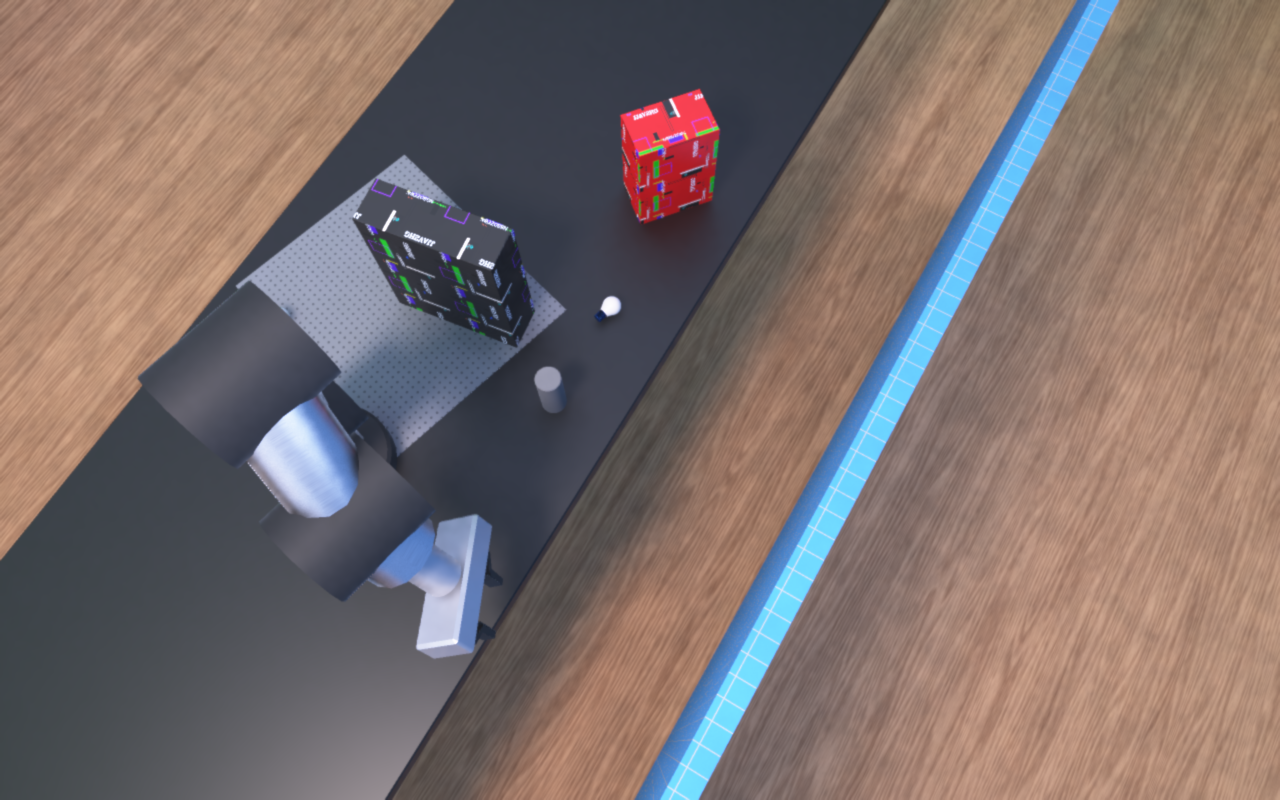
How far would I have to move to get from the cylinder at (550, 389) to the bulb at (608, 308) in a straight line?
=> 6.2 inches
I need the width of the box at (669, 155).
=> 5.0 inches
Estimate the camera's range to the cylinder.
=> 44.2 inches
